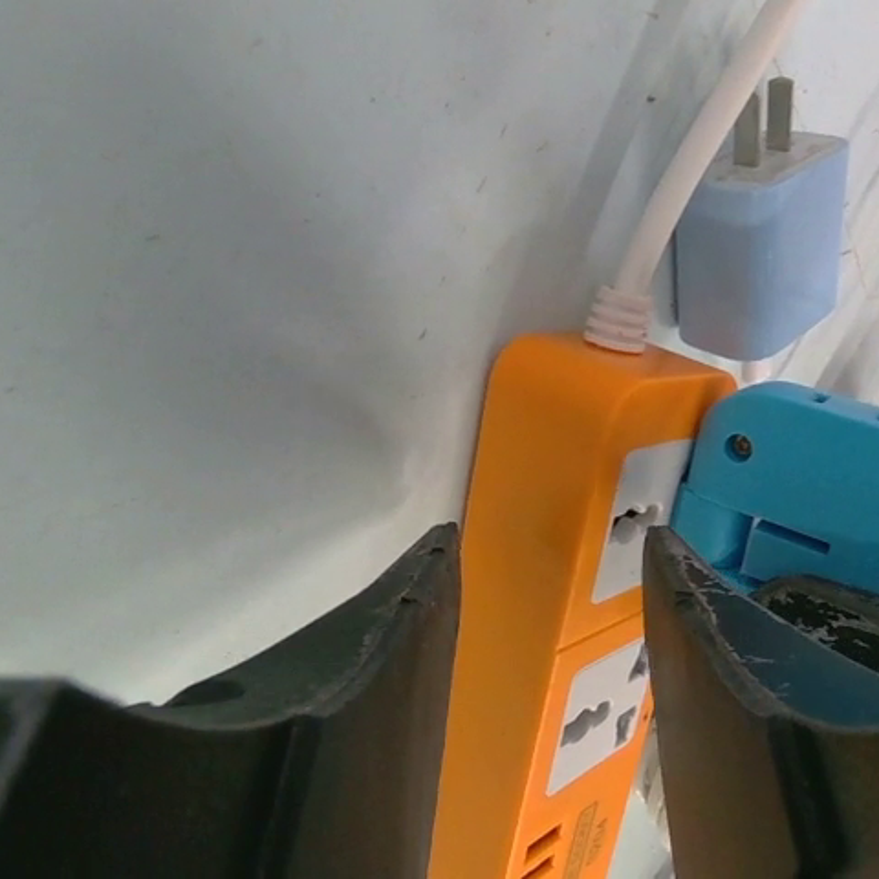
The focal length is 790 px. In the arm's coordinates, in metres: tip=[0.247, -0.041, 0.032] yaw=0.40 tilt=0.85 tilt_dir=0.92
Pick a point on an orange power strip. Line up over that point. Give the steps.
Orange power strip: at (594, 412)
Going straight down, the gripper lands at: (522, 525)
Error right in the image ≈ 0.012 m
Error up in the image ≈ 0.023 m
Image right, in the arm's axes = (cos(yaw), sin(yaw)) = (cos(0.40), sin(0.40)) = (0.921, 0.389)
Image up, in the arm's axes = (-sin(yaw), cos(yaw)) = (-0.389, 0.921)
Move = error right × image right + error up × image up = 0.012 × (0.921, 0.389) + 0.023 × (-0.389, 0.921) = (0.002, 0.026) m
Target = tip + move = (0.247, -0.041) + (0.002, 0.026) = (0.249, -0.015) m
Distance to move = √(0.002² + 0.026²) = 0.026 m
Lined up already (within 0.02 m)? 0.026 ≥ 0.02, so no
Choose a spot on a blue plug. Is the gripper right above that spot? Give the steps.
Blue plug: at (760, 229)
Going straight down, the gripper lands at: (522, 525)
Error right in the image ≈ 0.064 m
Error up in the image ≈ 0.048 m
Image right, in the arm's axes = (cos(yaw), sin(yaw)) = (cos(0.40), sin(0.40)) = (0.921, 0.389)
Image up, in the arm's axes = (-sin(yaw), cos(yaw)) = (-0.389, 0.921)
Move = error right × image right + error up × image up = 0.064 × (0.921, 0.389) + 0.048 × (-0.389, 0.921) = (0.040, 0.069) m
Target = tip + move = (0.247, -0.041) + (0.040, 0.069) = (0.287, 0.028) m
Distance to move = √(0.040² + 0.069²) = 0.080 m
Lined up (within 0.02 m)? 0.080 ≥ 0.02, so no
